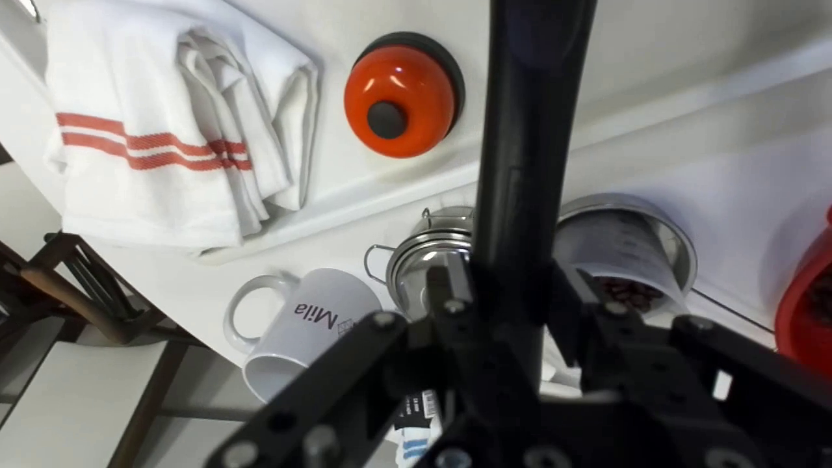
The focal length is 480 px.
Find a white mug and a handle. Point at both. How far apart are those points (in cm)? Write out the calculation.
White mug: at (330, 299), depth ≈ 37.4 cm
Handle: at (284, 283), depth ≈ 40.5 cm
Gap in the image plane ≈ 4.6 cm
Depth gap = 40.5 − 37.4 = 3.1 cm
Total distance = √(gap in the image plane² + depth gap²) = √(4.6² + 3.1²) = 5.5 cm
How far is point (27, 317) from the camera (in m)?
1.256
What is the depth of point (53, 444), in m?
0.995
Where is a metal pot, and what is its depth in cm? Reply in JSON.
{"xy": [440, 236], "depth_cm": 30.8}
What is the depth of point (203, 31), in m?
0.263
